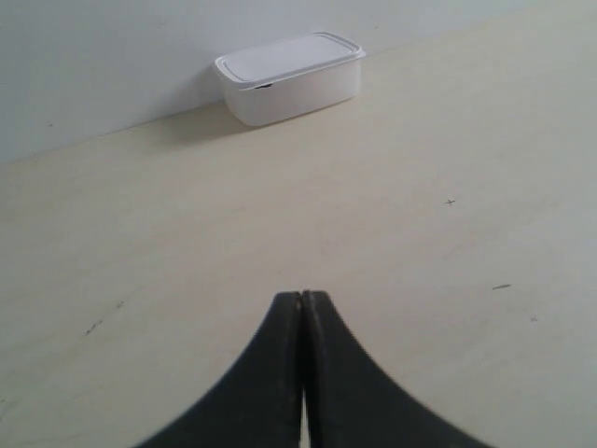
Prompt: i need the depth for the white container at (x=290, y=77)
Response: 564 millimetres

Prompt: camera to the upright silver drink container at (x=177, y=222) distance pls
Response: No upright silver drink container in this image

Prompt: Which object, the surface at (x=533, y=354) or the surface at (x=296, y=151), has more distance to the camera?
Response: The surface at (x=296, y=151)

